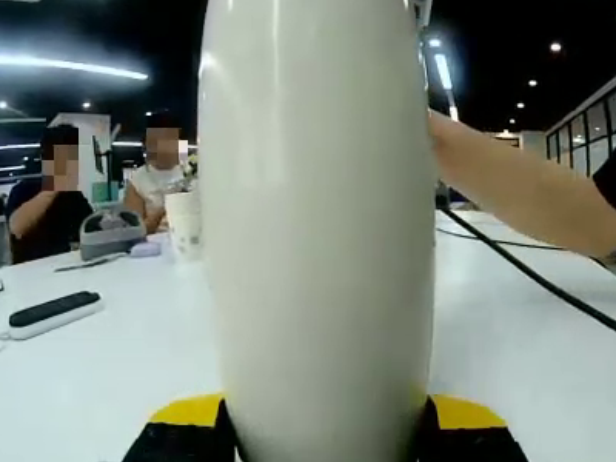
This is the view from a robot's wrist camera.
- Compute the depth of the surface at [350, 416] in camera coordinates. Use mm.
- 71 millimetres
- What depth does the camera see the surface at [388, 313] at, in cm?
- 7 centimetres
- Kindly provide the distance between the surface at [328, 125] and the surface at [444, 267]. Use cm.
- 40 centimetres
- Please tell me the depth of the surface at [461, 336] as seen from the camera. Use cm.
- 22 centimetres
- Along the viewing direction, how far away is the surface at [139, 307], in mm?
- 321 millimetres
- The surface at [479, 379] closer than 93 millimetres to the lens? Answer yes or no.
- No
